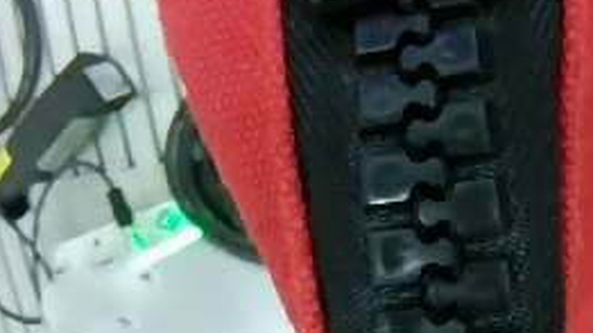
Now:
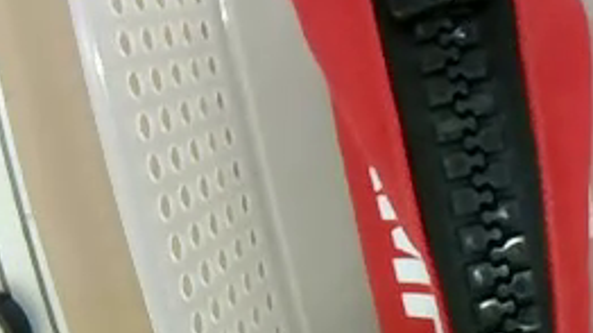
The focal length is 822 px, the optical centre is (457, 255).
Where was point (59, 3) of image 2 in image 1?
out of view
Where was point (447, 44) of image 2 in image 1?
moved
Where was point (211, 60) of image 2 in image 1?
out of view
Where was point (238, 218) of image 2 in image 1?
out of view
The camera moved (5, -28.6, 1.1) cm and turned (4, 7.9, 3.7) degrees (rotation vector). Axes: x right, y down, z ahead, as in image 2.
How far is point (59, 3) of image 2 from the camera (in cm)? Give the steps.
Match in image 1: out of view, so can't triangulate
Depth ≈ 27.2 cm
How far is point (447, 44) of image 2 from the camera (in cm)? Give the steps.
Match in image 1: it moved, so can't triangulate
Depth ≈ 17.2 cm
